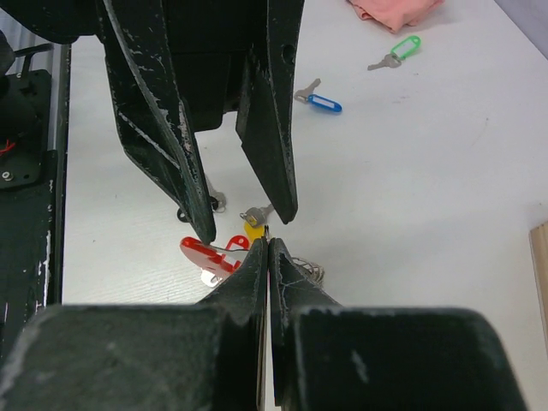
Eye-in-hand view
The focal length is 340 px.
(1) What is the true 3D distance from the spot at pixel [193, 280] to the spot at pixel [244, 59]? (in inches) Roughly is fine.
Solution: 10 in
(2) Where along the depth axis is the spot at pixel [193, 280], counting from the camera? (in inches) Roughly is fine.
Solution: 14 in
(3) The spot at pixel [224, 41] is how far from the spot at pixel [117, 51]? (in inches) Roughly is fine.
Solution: 2 in
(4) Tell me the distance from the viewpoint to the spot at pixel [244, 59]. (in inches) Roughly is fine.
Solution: 7 in
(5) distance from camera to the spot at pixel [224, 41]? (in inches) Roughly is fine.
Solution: 6 in
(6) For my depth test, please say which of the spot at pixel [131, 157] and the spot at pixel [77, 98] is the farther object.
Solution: the spot at pixel [77, 98]
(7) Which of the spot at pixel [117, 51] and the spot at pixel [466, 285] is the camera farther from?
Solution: the spot at pixel [466, 285]
